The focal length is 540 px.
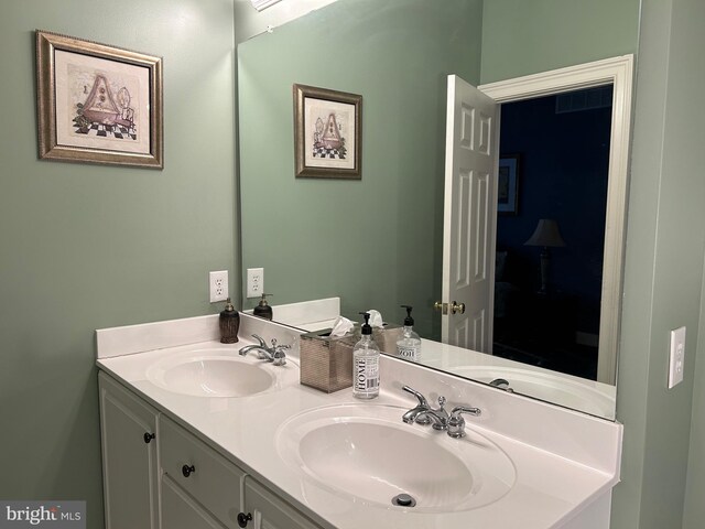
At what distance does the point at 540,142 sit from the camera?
1.17 meters

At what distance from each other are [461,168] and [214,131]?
1.04m

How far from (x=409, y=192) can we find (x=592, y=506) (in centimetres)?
91

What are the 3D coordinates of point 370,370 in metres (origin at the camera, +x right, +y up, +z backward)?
(0.05, -0.28, -1.44)

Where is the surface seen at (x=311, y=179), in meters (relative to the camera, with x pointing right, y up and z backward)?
(-0.15, 0.31, -1.93)

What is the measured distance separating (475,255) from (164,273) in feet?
3.75

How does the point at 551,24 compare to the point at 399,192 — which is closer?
the point at 551,24

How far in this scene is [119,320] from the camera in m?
1.86

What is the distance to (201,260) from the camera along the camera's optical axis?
6.64 ft

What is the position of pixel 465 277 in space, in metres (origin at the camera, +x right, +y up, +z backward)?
(0.29, -0.03, -1.40)

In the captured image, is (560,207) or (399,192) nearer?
(560,207)

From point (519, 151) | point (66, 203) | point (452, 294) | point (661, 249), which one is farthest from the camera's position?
point (66, 203)

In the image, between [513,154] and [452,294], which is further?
[452,294]

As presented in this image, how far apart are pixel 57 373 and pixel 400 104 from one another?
1.38 m

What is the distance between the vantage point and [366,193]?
5.66 ft

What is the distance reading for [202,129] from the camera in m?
1.98

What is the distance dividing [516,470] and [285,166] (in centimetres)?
134

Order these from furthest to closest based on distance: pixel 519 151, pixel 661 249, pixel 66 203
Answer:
pixel 66 203, pixel 519 151, pixel 661 249

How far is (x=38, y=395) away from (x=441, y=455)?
1311 millimetres

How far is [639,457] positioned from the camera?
1.05m

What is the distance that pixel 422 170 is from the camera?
1.52 m

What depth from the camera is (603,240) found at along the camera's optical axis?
1.09m

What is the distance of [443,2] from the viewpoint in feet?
4.81
